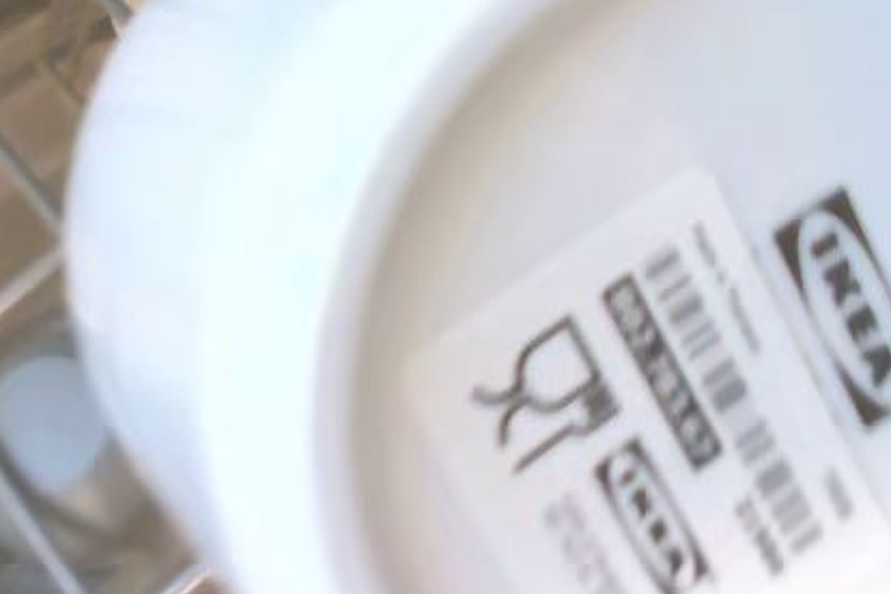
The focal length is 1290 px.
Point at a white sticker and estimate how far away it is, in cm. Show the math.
Location: (625, 416)
Endpoints: (483, 529), (806, 366)
Apparent span = sqrt((806 - 483)**2 + (529 - 366)**2) = 362 px
Real span ~ 2.9 cm
Depth = focal length * real span / apparent span = 1290 * 2.9 / 362 = 10.3 cm
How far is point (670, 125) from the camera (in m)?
0.099
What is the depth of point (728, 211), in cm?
10.1
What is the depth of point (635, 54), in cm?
9.7
